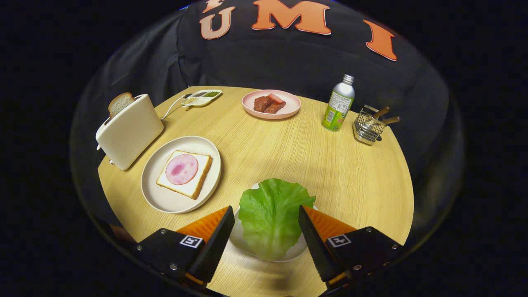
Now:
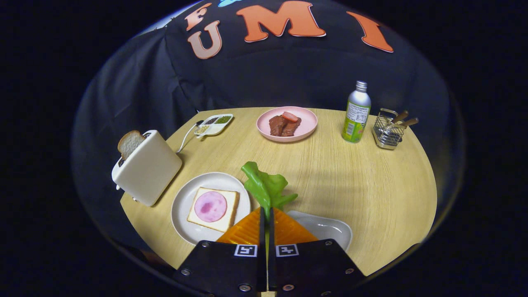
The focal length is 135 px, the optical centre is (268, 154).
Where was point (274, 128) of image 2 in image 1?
[258, 105]
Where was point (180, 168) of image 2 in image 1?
[160, 133]
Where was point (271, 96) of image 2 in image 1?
[262, 80]
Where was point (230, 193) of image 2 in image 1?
[203, 157]
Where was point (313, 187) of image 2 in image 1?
[285, 162]
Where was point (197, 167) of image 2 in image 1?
[177, 133]
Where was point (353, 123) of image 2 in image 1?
[334, 111]
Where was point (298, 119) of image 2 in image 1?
[283, 102]
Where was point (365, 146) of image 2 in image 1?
[343, 136]
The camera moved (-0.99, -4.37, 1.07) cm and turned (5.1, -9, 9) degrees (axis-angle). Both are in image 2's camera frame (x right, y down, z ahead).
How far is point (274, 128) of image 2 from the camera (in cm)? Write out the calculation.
Same point in image 1: (258, 105)
Lens distortion: too large to triangulate
Depth by eye: about 39.9 cm
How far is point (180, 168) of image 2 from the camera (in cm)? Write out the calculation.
Same point in image 1: (160, 133)
Lens distortion: too large to triangulate
Depth by eye: about 38.4 cm
